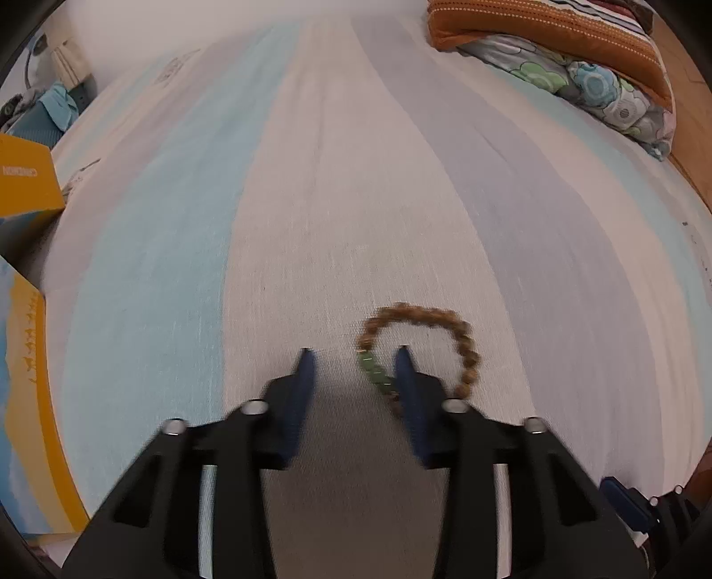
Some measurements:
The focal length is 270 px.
Prompt: The point at (313, 461): more than 5 cm from the lens or not? Reply YES or NO.
Response: YES

Prompt: Is it the case that the point at (555, 379) lies farther from the camera than the striped bed sheet located at (338, 178)? Reply YES or NO.
Response: NO

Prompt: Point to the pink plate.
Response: I don't see a pink plate.

Prompt: Say the depth of the point at (359, 389). Give it in centimetres.
Response: The depth is 11.3 cm.

